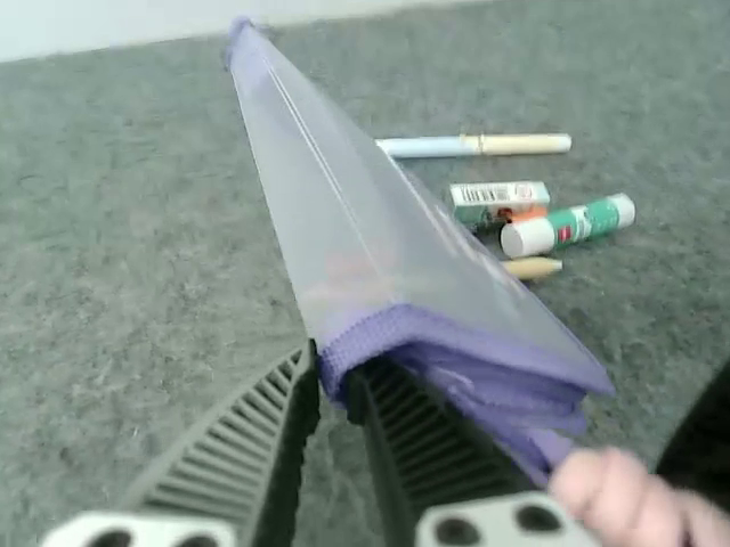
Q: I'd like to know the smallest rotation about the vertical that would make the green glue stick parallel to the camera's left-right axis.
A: 22°.
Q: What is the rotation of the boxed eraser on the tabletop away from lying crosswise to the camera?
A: 10°.
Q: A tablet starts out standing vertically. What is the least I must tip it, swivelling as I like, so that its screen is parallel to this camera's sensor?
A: 50°.
